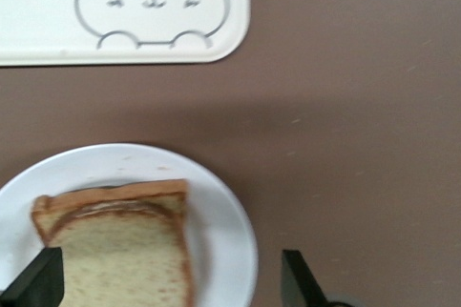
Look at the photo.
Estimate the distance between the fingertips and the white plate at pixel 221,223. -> around 5.6 inches
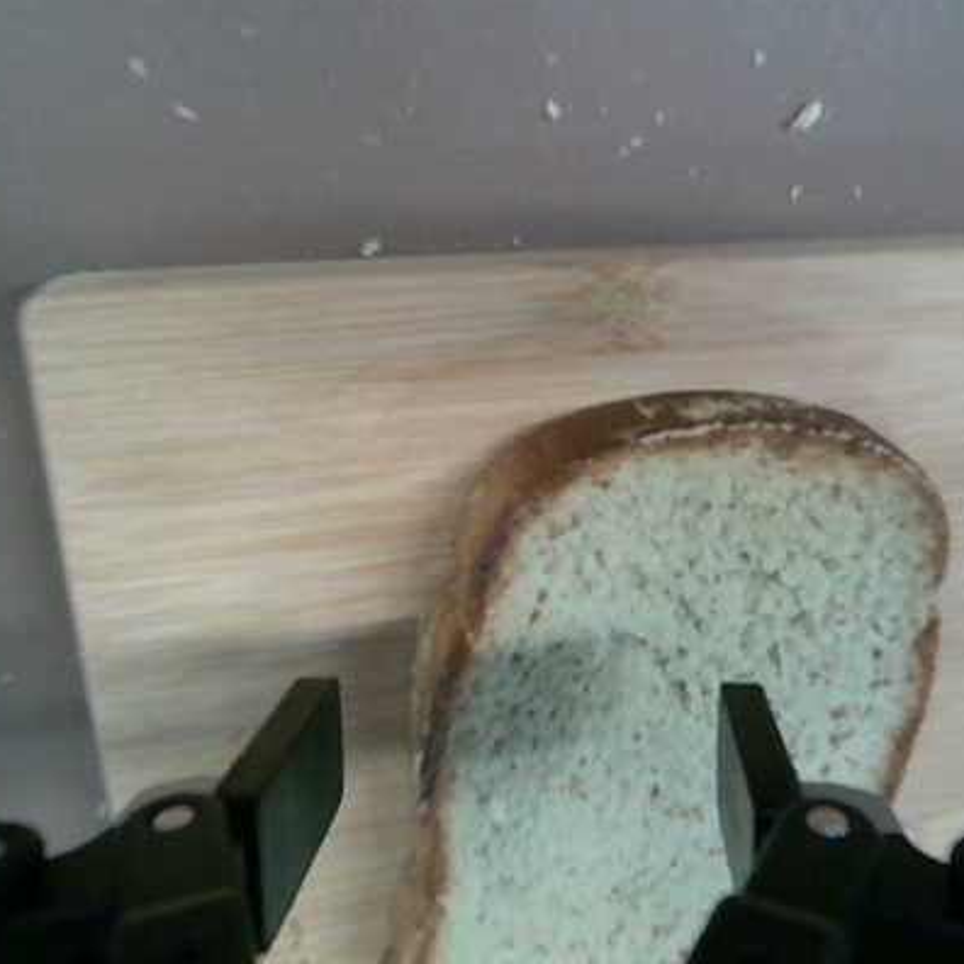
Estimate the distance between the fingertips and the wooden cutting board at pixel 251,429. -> around 2.8 inches
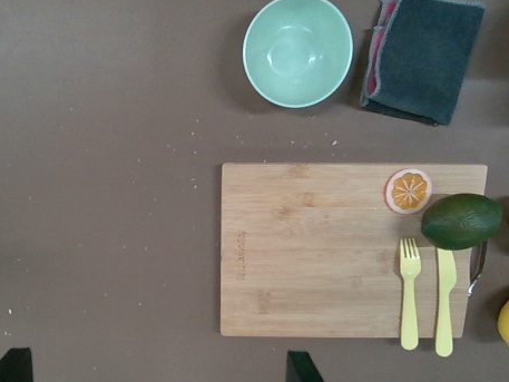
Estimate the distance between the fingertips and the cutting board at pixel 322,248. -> around 17.1 inches
